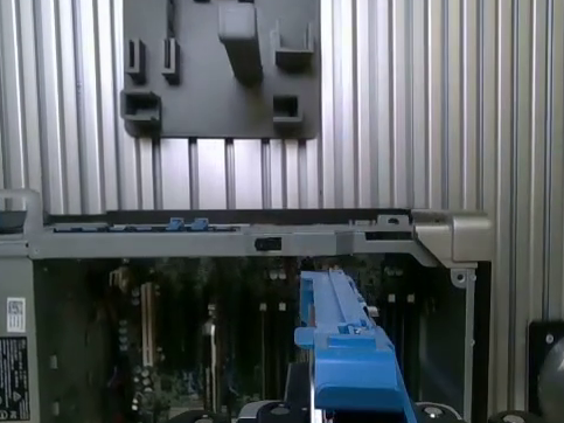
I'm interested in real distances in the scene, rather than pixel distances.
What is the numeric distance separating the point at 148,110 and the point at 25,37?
0.154m

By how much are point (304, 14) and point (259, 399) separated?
415 millimetres

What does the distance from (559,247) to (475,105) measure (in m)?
0.190

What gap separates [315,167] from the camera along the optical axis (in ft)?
1.666

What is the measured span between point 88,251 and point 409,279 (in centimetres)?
32.1

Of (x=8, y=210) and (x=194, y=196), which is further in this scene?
(x=194, y=196)

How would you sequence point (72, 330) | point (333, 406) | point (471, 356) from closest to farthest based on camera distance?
point (333, 406), point (471, 356), point (72, 330)

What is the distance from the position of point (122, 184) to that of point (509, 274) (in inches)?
17.46

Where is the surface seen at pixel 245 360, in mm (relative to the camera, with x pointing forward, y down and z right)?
(490, 160, -39)

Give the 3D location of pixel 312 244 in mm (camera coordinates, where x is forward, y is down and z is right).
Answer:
(340, 25, 23)

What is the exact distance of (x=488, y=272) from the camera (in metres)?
0.349

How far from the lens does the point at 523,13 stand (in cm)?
51.8

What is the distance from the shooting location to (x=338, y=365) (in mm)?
112

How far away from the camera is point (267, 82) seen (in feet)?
1.640

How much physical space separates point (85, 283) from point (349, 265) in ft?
0.863

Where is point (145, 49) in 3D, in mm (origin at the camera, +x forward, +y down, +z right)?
(497, -168, -142)

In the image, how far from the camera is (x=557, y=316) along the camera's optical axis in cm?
52.1

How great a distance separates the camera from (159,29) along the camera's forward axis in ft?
1.635

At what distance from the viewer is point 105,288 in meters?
0.467

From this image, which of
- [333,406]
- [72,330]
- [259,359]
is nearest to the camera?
[333,406]

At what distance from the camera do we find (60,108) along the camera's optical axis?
1.637 ft

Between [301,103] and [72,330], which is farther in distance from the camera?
[301,103]
